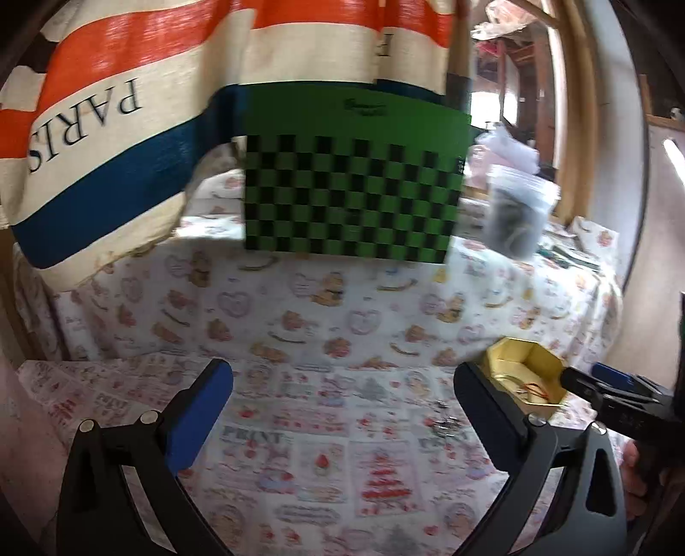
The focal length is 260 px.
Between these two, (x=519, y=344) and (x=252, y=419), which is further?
(x=519, y=344)

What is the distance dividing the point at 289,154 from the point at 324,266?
0.342ft

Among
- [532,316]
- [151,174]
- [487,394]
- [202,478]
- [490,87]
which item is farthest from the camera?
[490,87]

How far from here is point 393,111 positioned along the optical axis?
0.155 meters

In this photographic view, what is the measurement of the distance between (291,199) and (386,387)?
0.686 feet

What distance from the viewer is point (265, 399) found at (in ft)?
0.756

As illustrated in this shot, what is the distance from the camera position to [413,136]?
0.165 m

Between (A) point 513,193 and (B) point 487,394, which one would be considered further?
(A) point 513,193

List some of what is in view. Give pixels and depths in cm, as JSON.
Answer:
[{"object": "gold octagonal cardboard box", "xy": [524, 370], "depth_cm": 28.4}, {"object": "printed Christmas-patchwork cloth", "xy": [299, 453], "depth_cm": 18.2}]

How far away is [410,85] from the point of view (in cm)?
23.1

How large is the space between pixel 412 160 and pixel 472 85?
0.413 ft

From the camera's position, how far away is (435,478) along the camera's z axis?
166 mm

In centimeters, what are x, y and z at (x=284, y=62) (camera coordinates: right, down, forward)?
(-6.1, -24.5, 20.6)

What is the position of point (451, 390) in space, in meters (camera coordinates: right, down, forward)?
(0.125, 0.119, 0.263)

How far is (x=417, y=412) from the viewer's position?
0.235 metres

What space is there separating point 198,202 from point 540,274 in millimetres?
442

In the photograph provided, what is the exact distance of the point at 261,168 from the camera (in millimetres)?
172

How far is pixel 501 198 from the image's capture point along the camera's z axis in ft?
0.828
